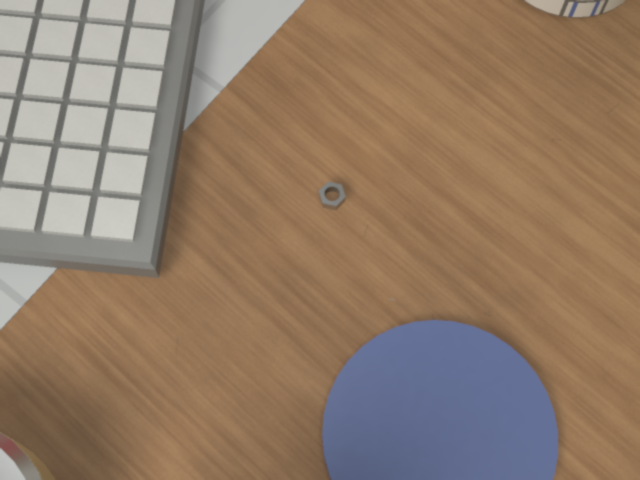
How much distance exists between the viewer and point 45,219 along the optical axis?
1.264ft

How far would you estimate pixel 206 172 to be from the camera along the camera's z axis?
0.412 m

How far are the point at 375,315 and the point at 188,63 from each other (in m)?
0.129

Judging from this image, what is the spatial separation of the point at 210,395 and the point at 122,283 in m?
0.057

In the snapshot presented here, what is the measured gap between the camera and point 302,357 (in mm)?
386

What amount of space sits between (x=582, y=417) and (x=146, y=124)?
0.202 metres

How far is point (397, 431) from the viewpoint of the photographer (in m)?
0.372

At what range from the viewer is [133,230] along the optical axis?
15.12 inches

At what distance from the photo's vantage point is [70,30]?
1.360 feet

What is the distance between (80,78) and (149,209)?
0.209ft

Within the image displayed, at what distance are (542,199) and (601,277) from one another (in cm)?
3.9

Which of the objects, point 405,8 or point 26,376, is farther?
point 405,8

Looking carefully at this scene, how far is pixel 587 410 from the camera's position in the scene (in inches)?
14.94

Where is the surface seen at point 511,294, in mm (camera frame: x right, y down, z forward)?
(75, 21, 395)

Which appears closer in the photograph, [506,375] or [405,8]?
[506,375]

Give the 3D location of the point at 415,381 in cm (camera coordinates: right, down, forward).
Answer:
(3.6, 5.3, 37.9)

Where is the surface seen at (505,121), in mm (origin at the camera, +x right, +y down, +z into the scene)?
(77, -49, 422)

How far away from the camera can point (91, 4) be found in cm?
41.9

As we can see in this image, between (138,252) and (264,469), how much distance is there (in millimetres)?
94

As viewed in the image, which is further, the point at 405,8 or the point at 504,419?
the point at 405,8

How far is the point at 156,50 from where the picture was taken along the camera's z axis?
16.21 inches
